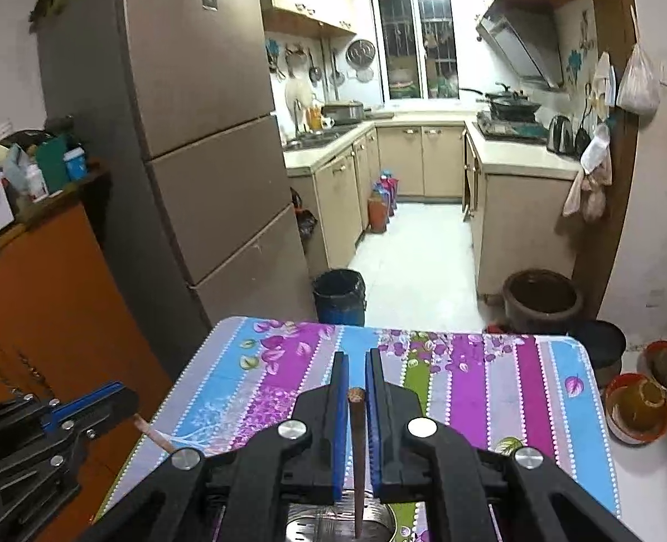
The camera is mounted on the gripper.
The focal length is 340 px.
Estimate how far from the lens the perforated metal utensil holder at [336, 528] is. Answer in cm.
34.3 centimeters
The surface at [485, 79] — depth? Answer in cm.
258.8 centimeters
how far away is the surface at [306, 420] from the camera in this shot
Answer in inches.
3.4 inches
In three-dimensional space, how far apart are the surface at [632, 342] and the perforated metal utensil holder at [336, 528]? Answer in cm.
174.2 centimeters
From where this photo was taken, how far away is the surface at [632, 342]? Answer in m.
1.210 meters
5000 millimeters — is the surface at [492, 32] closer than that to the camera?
yes
